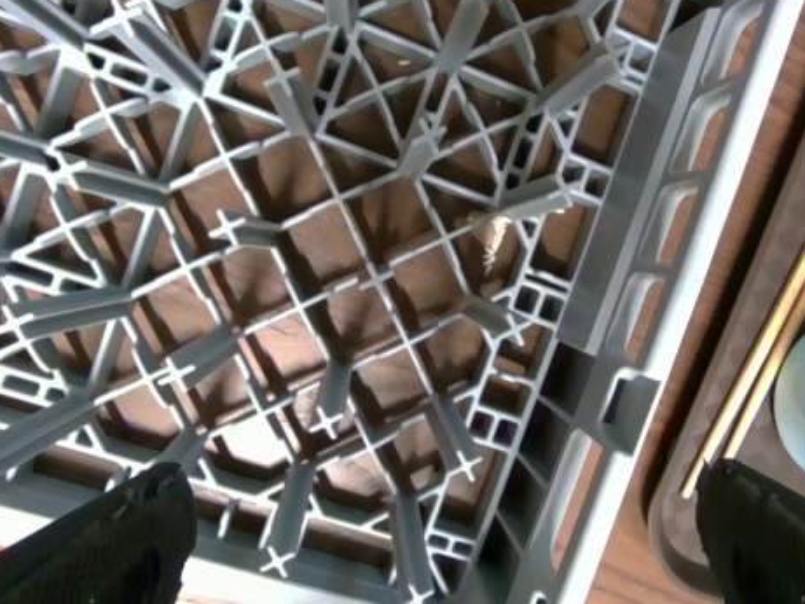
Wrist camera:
Would the chopsticks at (797,308) be on the left or right hand side of a person looking over the camera's shoulder? Answer: Right.
If the camera were level and pointing due north, would the chopsticks at (797,308) be toward the west or east? Answer: East.
